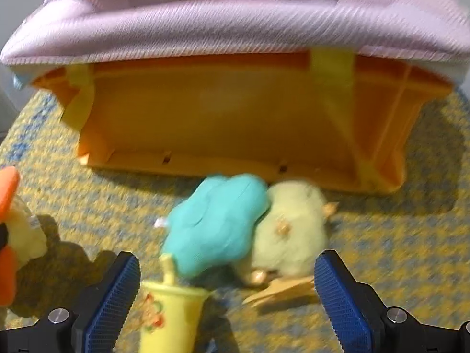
Question: distance camera the yellow-green chick plush @ column 290, row 237
(in cm) Format: JSON
Answer: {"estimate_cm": 16.7}

Question: open gripper how much for the teal toy @ column 212, row 226, in cm? Format: JSON
Answer: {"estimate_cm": 7.4}

Question: Can you measure the yellow-green chick plush @ column 290, row 237 to the teal toy @ column 212, row 226, in cm? Format: JSON
Answer: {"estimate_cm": 4.5}

Question: How far does the teal toy @ column 212, row 226 lie from the point of view of this shot, in cm? Format: JSON
Answer: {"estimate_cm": 16.8}

